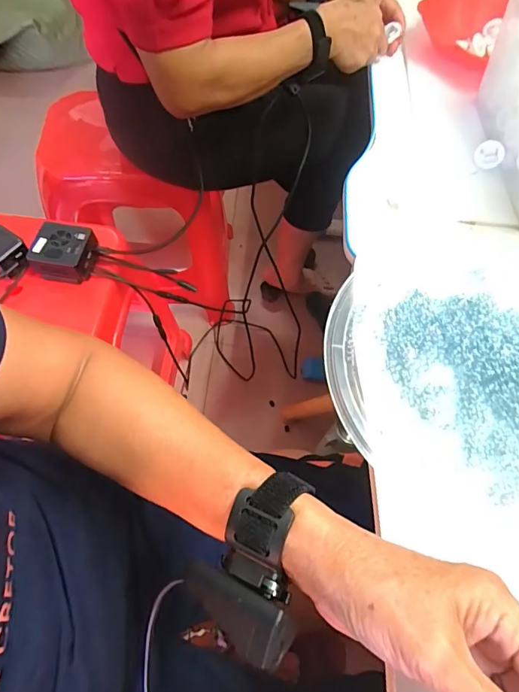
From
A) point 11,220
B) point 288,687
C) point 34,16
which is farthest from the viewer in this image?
point 34,16

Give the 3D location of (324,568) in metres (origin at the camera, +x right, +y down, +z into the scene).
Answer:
(0.034, 0.116, 0.229)

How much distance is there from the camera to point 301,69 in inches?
21.83

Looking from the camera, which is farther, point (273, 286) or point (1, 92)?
point (1, 92)

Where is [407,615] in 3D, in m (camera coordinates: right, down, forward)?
(0.068, 0.125, 0.204)

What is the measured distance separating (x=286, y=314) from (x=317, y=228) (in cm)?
29.8

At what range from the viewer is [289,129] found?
656 millimetres

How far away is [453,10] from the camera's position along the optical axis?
65.6cm

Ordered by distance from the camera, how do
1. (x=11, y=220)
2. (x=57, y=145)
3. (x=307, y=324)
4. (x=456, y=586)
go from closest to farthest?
1. (x=456, y=586)
2. (x=11, y=220)
3. (x=57, y=145)
4. (x=307, y=324)

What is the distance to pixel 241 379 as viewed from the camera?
3.607 feet

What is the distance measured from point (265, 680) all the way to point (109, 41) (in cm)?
81.4

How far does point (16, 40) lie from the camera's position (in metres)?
1.793

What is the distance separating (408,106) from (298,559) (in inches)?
24.79

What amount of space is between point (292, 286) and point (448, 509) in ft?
3.027

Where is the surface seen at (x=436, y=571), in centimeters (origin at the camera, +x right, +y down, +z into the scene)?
(8.8, 11.2, 21.9)

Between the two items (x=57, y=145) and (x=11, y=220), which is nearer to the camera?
(x=11, y=220)

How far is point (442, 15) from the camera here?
0.646 m

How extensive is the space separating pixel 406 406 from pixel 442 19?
0.655 metres

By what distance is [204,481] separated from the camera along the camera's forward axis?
0.266 meters

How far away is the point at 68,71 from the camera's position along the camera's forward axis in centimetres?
160.8

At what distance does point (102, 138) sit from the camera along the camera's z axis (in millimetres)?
830

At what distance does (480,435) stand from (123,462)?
25.9cm
